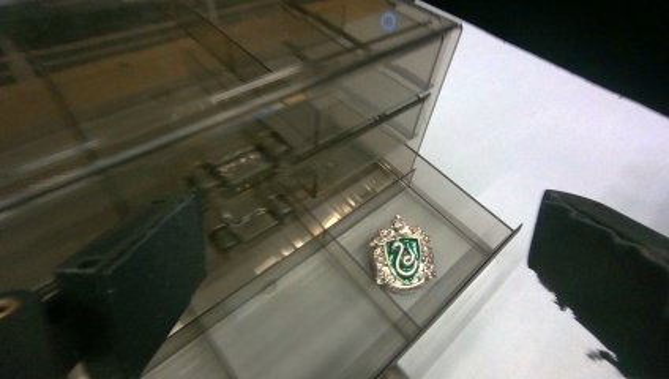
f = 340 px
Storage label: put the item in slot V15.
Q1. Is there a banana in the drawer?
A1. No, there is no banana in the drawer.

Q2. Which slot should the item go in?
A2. Slot V15

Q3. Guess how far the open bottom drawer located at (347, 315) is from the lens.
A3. 6.6 inches

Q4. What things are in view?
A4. A clear plastic drawer unit, an ornate badge, a white surface and two dark gripper fingers are in view.

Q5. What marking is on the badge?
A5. It has a silver snake-like shape on a green shield.

